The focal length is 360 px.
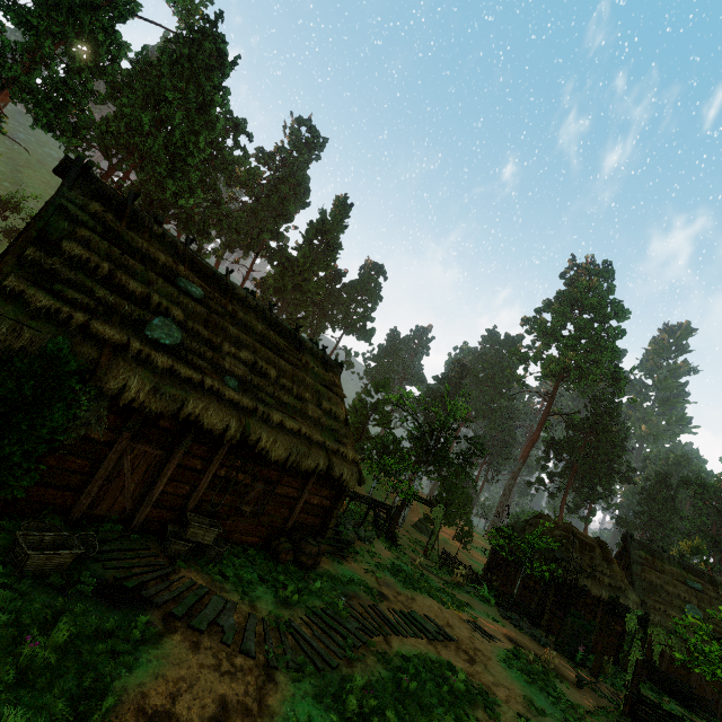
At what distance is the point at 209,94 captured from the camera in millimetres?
32156

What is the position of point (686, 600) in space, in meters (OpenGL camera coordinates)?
(21.48, -15.82, -23.83)

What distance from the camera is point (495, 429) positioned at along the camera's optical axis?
233ft

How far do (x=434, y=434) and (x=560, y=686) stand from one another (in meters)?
23.1

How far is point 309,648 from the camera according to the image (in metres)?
8.04

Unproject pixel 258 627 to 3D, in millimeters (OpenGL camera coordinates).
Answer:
(-2219, -5800, -7848)

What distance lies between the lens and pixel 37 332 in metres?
6.93

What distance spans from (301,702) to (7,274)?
971 cm

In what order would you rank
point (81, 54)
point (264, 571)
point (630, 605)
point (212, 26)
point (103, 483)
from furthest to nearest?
1. point (212, 26)
2. point (81, 54)
3. point (630, 605)
4. point (264, 571)
5. point (103, 483)

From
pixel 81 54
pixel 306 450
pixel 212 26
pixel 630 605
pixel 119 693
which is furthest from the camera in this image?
pixel 212 26

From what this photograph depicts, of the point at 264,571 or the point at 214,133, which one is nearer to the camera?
the point at 264,571

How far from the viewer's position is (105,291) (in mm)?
8594

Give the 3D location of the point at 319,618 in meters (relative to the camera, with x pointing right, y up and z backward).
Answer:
(-1.09, -6.80, -9.52)

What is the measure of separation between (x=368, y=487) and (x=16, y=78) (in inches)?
1865

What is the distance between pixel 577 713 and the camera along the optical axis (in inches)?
450

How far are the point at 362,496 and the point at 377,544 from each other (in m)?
2.70

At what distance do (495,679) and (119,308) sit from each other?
15.3 m

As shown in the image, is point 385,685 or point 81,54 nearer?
point 385,685

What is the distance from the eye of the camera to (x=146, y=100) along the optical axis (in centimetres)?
3284

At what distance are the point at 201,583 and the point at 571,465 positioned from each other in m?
62.6

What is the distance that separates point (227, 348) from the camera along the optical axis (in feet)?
37.8

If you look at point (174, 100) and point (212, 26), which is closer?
point (174, 100)

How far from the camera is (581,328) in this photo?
6159 cm
